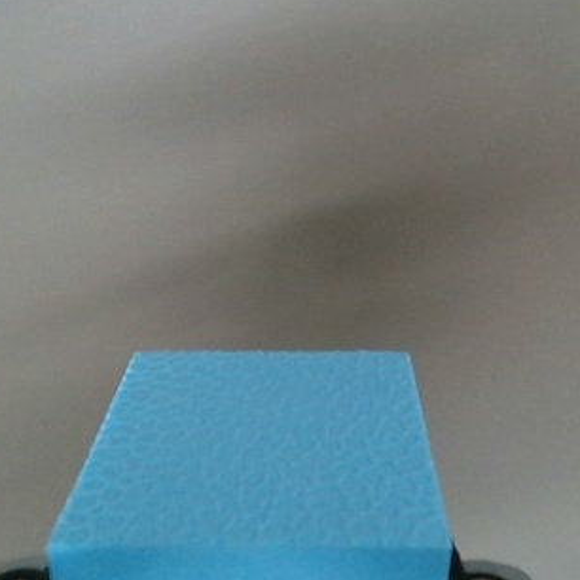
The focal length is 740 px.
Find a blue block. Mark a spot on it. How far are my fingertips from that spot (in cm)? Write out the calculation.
Where the fingertips would meet: pixel (268, 517), depth ≈ 16.4 cm
Blue block: pixel (253, 533), depth ≈ 10.9 cm
Forward = object depth - fingertip depth = 10.9 - 16.4 = -5.5 cm
Right of the fingertips ≈ 0.1 cm
Down from the fingertips ≈ -1.9 cm
Distance = √(forward² + right² + down²) = √((-5.5)² + 0.1² + (-1.9)²) = 5.8 cm
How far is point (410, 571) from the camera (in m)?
0.109
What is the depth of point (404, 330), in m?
0.327
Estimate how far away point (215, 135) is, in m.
0.290
